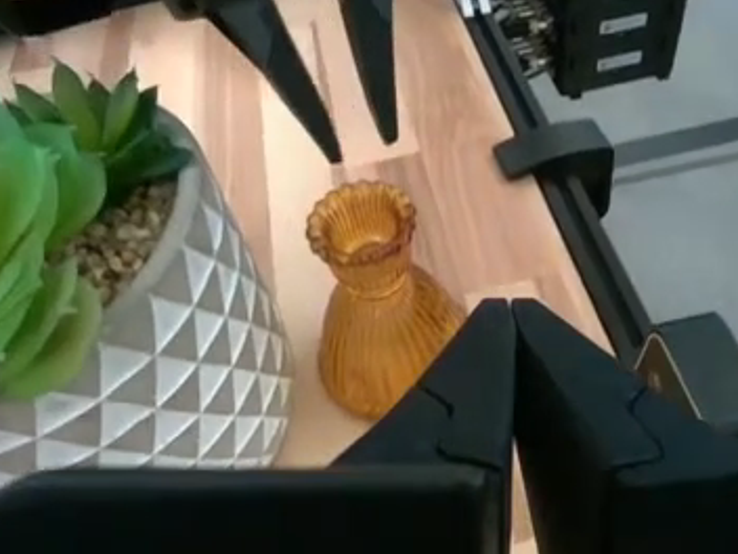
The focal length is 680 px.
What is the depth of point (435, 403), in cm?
7.0
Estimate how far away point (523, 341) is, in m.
0.09
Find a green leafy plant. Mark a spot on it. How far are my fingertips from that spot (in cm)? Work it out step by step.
Where the fingertips would meet: pixel (513, 337), depth: about 11.0 cm
Green leafy plant: pixel (107, 114), depth: about 22.1 cm
Forward = object depth - fingertip depth = 22.1 - 11.0 = 11.1 cm
Right of the fingertips: about -12.2 cm
Down from the fingertips: about -5.3 cm
Total distance = sqrt(forward^2 + right^2 + down^2) = sqrt(11.1^2 + (-12.2)^2 + (-5.3)^2) = 17.3 cm
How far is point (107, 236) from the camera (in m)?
0.20
